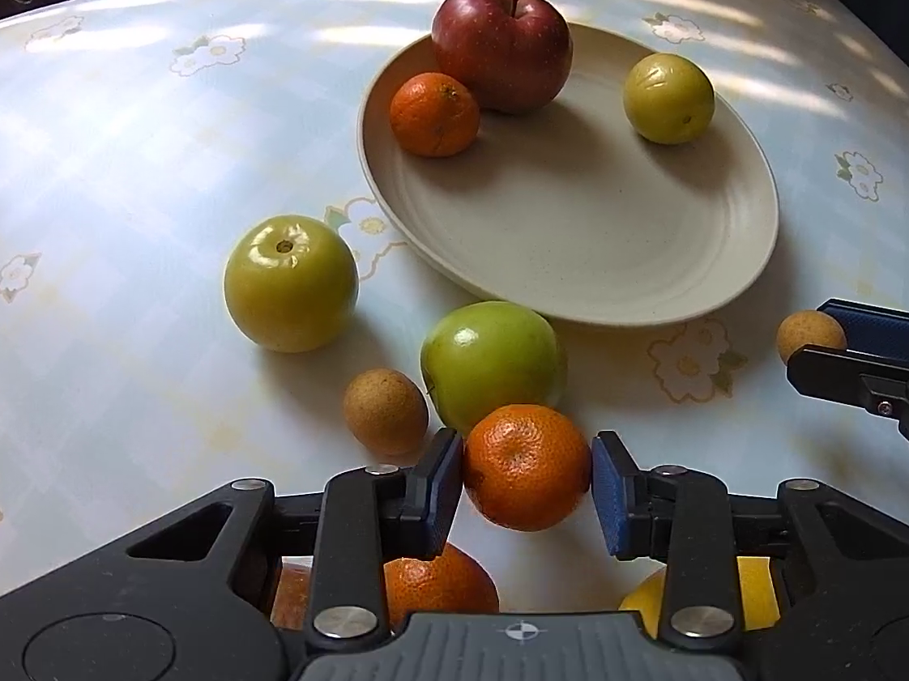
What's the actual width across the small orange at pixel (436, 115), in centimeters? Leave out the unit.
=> 4.0
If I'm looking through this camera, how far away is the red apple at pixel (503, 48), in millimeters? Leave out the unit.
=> 249
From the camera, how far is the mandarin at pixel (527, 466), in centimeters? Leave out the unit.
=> 13.9
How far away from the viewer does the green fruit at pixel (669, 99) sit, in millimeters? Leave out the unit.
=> 276
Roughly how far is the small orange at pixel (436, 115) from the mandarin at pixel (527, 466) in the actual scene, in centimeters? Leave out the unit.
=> 16.4
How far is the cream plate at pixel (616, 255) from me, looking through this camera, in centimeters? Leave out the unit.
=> 26.1
